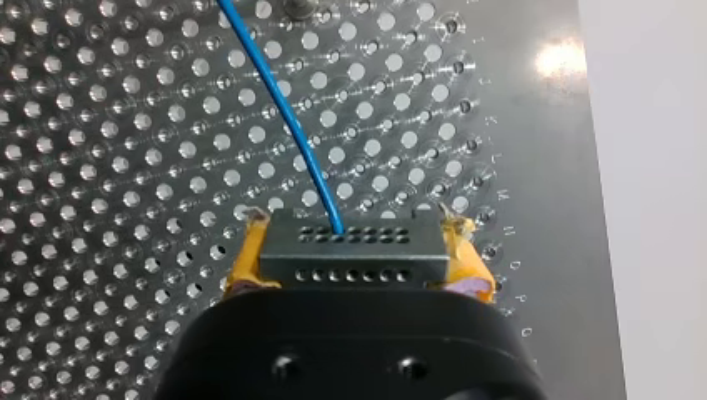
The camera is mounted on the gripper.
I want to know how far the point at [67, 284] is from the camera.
About 325 mm from the camera.
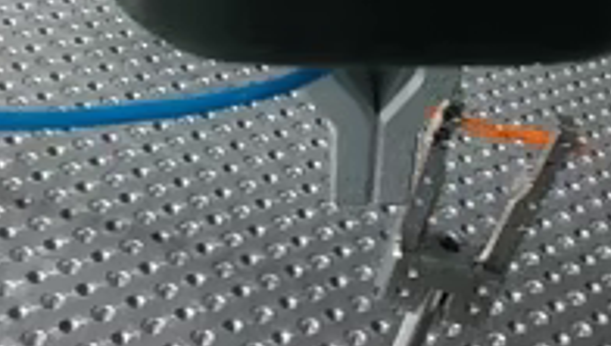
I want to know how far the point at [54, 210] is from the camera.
About 410 mm from the camera.
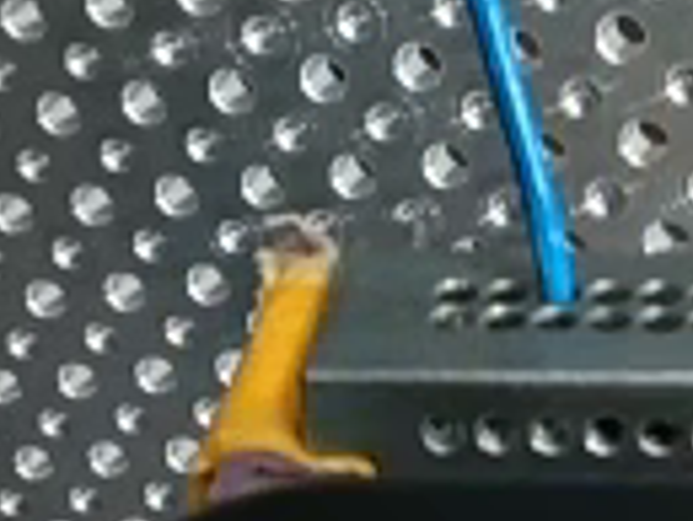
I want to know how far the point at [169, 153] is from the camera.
About 339 mm from the camera.
